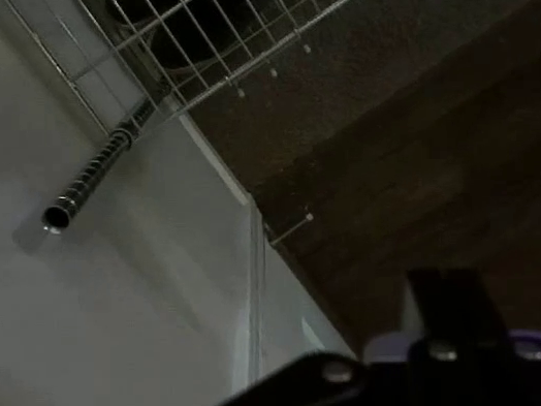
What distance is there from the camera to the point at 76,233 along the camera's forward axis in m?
0.713

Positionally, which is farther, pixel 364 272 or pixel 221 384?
pixel 364 272

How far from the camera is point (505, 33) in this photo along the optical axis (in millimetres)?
1487

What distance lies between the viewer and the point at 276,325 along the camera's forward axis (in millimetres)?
1172

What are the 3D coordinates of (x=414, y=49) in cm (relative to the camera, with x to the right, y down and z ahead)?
(28.3, -30.0, 149.5)

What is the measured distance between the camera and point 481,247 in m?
1.622

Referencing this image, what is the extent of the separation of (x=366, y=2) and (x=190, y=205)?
58.9 cm

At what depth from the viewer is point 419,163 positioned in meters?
1.563

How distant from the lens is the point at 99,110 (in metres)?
1.003

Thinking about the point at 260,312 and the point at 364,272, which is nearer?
the point at 260,312

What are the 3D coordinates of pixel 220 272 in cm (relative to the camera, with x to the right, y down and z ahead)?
(-6.9, 9.6, 104.8)

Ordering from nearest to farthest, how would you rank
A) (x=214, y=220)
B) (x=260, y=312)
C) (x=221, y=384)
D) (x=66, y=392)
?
(x=66, y=392)
(x=221, y=384)
(x=260, y=312)
(x=214, y=220)

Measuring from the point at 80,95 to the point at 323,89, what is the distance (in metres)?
0.648

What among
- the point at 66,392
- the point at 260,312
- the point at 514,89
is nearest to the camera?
the point at 66,392

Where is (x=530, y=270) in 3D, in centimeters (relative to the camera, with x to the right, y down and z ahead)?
(57.3, 14.8, 163.7)

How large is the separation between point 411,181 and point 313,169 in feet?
0.681

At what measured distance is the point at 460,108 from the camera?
1.531m

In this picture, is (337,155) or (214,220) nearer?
(214,220)

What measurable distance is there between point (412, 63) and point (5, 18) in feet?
2.719

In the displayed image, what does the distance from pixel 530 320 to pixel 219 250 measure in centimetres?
88.7

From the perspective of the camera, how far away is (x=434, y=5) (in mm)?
1471

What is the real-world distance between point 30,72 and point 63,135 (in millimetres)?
90

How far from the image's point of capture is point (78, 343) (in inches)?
23.23
